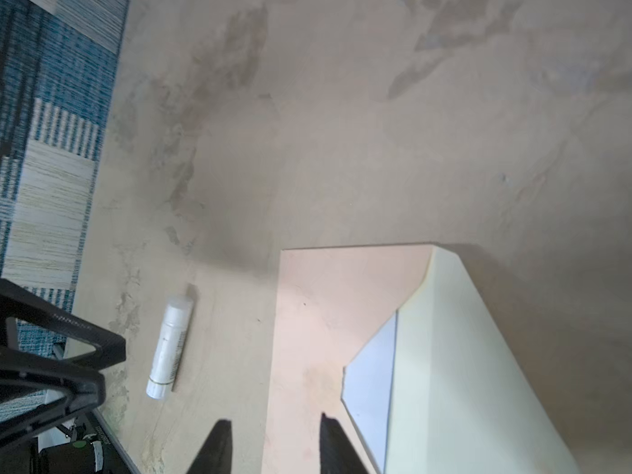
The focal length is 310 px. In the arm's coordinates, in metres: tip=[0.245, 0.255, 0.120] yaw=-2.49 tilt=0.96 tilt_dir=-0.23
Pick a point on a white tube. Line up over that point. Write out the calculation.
White tube: pixel (177, 316)
Where the gripper would land: (399, 395)
Error right in the image: about -0.202 m
Error up in the image: about 0.050 m
Image right, in the arm's axes = (cos(yaw), sin(yaw)) = (cos(-2.49), sin(-2.49)) = (-0.795, -0.606)
Image up, in the arm's axes = (-sin(yaw), cos(yaw)) = (0.606, -0.795)
Move = error right * image right + error up * image up = -0.202 * (-0.795, -0.606) + 0.050 * (0.606, -0.795) = (0.191, 0.083) m
Goal = tip + move = (0.245, 0.255) + (0.191, 0.083) = (0.436, 0.338) m
Distance to move = sqrt(0.191^2 + 0.083^2) = 0.208 m
Already lined up (within 0.02 m)? 0.208 >= 0.02, so no
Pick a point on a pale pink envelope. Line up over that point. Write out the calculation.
Pale pink envelope: pixel (342, 287)
Where the gripper would land: (399, 395)
Error right in the image: about -0.031 m
Error up in the image: about 0.060 m
Image right, in the arm's axes = (cos(yaw), sin(yaw)) = (cos(-2.49), sin(-2.49)) = (-0.795, -0.606)
Image up, in the arm's axes = (-sin(yaw), cos(yaw)) = (0.606, -0.795)
Move = error right * image right + error up * image up = -0.031 * (-0.795, -0.606) + 0.060 * (0.606, -0.795) = (0.061, -0.029) m
Goal = tip + move = (0.245, 0.255) + (0.061, -0.029) = (0.306, 0.226) m
Distance to move = sqrt(0.061^2 + (-0.029)^2) = 0.068 m
Already lined up (within 0.02 m)? 0.068 >= 0.02, so no
